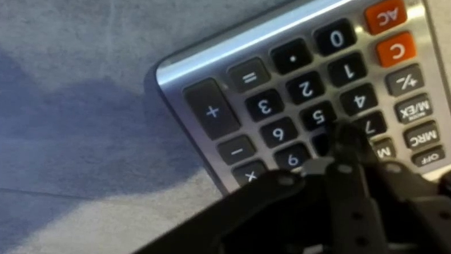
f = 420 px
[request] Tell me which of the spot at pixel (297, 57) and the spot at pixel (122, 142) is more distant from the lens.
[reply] spot at pixel (122, 142)
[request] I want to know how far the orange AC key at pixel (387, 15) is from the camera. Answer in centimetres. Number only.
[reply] 14.0
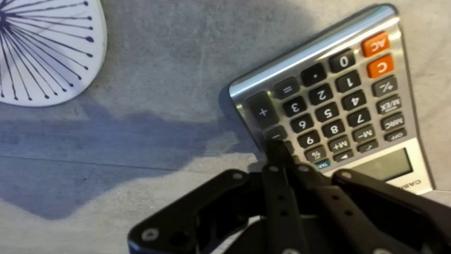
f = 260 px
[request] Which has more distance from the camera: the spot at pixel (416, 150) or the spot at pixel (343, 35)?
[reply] spot at pixel (416, 150)
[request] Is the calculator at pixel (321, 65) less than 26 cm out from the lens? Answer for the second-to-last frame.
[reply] Yes.
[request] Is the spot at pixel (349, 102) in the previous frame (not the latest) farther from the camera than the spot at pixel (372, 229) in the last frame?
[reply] Yes.
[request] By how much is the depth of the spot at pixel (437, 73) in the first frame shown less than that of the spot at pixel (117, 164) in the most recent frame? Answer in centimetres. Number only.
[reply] 4.7
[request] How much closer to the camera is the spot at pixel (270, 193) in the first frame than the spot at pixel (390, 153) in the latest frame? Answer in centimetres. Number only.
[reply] 7.1
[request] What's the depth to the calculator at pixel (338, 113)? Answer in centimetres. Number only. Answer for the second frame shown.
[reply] 16.4
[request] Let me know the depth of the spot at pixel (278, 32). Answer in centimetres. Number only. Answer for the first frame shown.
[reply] 14.5
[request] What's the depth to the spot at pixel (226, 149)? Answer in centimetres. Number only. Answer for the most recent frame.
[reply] 19.7
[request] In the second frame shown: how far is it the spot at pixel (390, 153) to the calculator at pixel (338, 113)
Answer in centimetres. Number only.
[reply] 5.7
